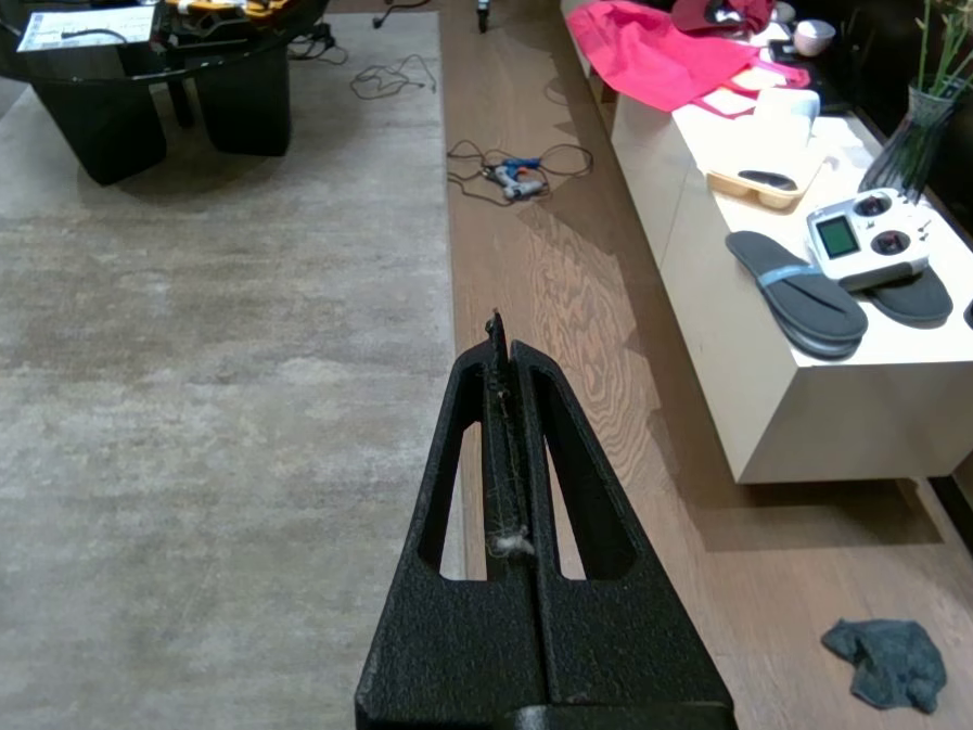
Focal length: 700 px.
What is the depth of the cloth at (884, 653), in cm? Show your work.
Physical span ≈ 13.3 cm
Opposite edges: (883, 709), (885, 619)
Span in pixels = √((885 - 883)² + (709 - 619)²) = 90 px
Distance = focal length × physical span / span in pixels = 700 × 13.3 / 90 = 103.4 cm
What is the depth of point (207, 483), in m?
1.327
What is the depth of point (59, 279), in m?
1.710
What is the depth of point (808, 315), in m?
0.992
